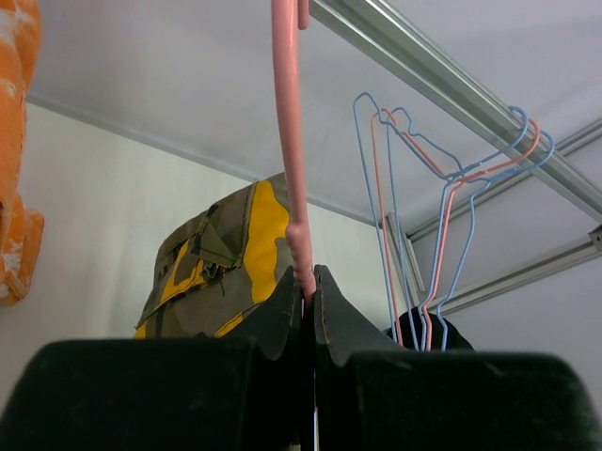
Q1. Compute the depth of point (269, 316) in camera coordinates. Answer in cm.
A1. 9.2 cm

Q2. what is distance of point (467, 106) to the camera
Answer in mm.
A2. 330 mm

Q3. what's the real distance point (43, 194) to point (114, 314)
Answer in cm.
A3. 20.7 cm

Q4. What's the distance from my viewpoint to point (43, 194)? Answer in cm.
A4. 53.5 cm

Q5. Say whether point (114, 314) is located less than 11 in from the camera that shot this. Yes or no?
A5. No

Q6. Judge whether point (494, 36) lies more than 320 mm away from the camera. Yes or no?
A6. Yes

